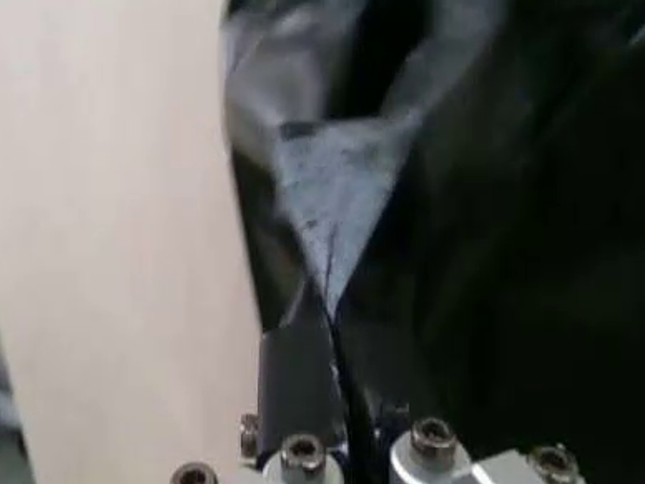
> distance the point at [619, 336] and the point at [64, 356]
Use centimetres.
56.3
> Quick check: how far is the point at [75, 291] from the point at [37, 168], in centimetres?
10.6
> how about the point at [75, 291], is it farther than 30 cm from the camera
Yes
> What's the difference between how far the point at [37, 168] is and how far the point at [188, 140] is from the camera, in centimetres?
9.8
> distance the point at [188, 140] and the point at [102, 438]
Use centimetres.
31.5
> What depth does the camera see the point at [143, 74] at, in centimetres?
46.2
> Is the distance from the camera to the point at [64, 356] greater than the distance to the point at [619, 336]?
Yes
